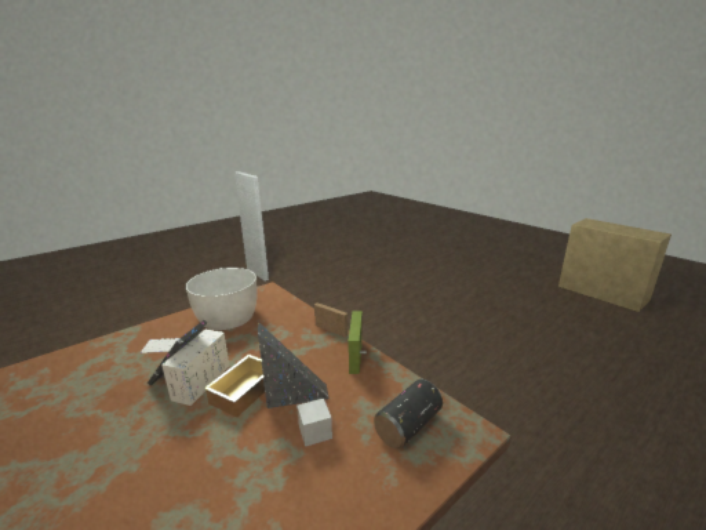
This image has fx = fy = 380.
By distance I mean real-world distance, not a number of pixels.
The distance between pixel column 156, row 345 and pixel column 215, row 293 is 22 cm.
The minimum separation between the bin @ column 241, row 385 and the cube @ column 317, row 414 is 11 cm.
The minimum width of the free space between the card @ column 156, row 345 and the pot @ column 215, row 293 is 6 cm.
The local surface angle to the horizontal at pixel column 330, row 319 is 89°.
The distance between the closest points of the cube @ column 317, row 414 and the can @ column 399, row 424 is 7 cm.
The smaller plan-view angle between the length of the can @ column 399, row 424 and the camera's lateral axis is 46°.
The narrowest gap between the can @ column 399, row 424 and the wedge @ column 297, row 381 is 12 cm.
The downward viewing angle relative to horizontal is 23°.
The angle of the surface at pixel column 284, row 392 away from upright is 0°.
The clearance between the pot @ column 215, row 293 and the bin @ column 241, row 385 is 18 cm.
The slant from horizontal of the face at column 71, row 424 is 0°.
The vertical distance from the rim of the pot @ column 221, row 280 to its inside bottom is 10 cm.
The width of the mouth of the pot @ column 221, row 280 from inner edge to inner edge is 17 cm.
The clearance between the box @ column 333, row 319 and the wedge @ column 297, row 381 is 18 cm.
